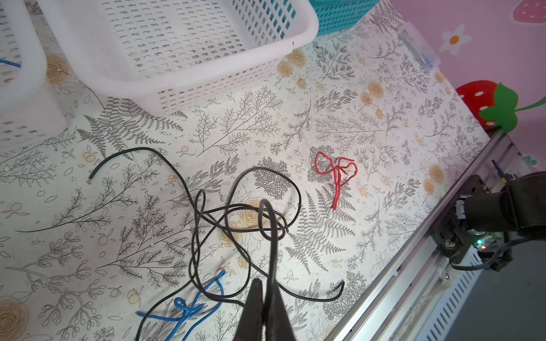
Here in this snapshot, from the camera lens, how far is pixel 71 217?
8.33 inches

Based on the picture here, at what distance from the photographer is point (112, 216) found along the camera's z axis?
0.729 feet

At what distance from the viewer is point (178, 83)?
172 mm

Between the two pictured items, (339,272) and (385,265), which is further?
(385,265)

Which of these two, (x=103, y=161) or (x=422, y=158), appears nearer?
(x=103, y=161)

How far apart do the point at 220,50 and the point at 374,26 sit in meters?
0.390

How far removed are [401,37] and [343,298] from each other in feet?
1.869

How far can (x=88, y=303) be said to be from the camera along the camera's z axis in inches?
7.81

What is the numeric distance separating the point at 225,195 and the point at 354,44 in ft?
1.370

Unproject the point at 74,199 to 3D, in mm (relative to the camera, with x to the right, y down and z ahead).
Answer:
(-216, 21, 216)

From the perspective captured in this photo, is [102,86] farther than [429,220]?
No

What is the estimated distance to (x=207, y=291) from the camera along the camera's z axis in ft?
0.753

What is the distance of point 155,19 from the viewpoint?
11.52 inches

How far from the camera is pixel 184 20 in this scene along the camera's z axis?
0.307 m

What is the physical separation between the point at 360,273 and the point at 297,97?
28.7cm

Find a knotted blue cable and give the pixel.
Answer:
(190, 310)

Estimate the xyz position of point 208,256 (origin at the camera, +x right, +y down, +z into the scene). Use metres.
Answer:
(-0.071, 0.090, 0.239)

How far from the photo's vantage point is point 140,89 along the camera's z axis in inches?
6.32
